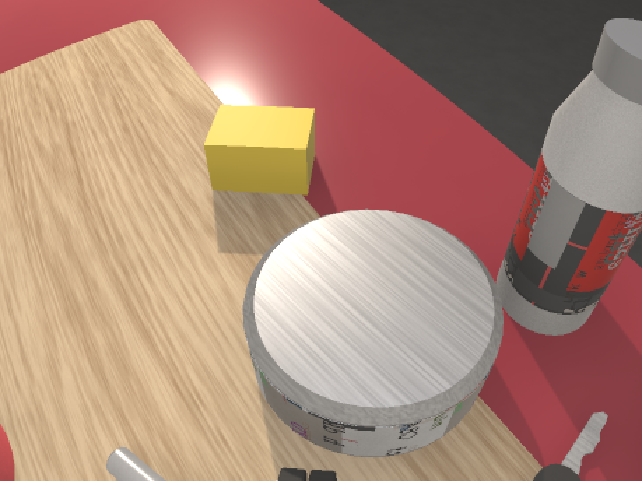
I'm trying to figure out how much farther back the block at [260, 148] is than the can at [371, 330]. Any idea in inches? No need to be exact. about 3in
Depth-wise, which is further back, the bottle at [596, 176] or the spot at [526, 136]? the spot at [526, 136]
Where along the depth axis is the key at [567, 473], counting from the camera in inches? No need to be exact. about 6in
